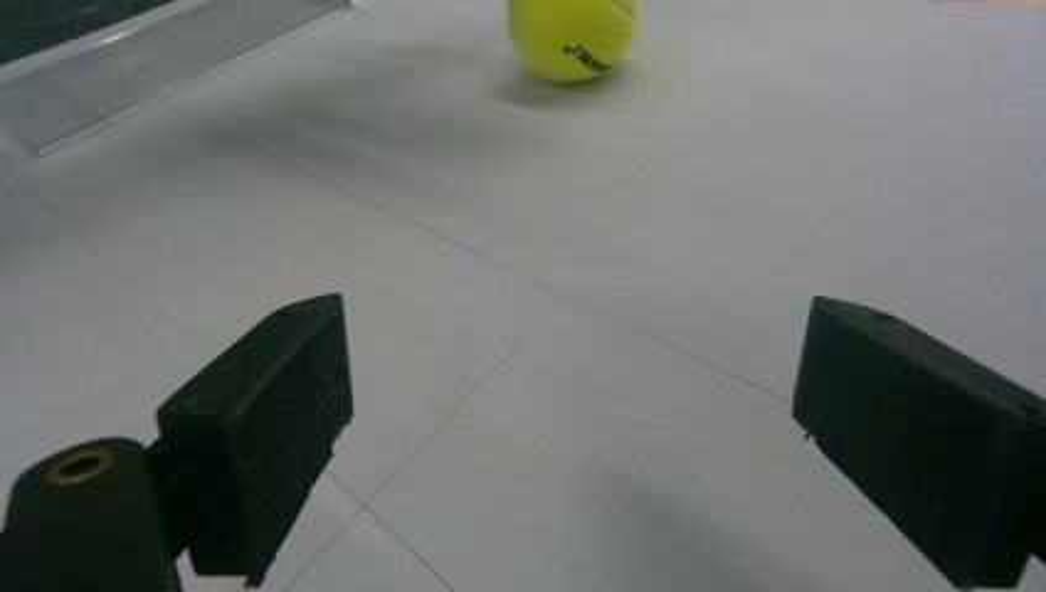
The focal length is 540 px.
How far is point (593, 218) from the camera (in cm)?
21.9
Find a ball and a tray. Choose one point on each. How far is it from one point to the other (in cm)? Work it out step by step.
Ball: at (573, 38), depth ≈ 25.9 cm
Tray: at (136, 62), depth ≈ 40.5 cm
Difference in the image plane ≈ 32.2 cm
Depth difference = 40.5 − 25.9 = 14.6 cm
Distance = √(difference in the image plane² + depth difference²) = √(32.2² + 14.6²) = 35.4 cm
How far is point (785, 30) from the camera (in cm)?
31.2
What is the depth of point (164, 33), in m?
0.442
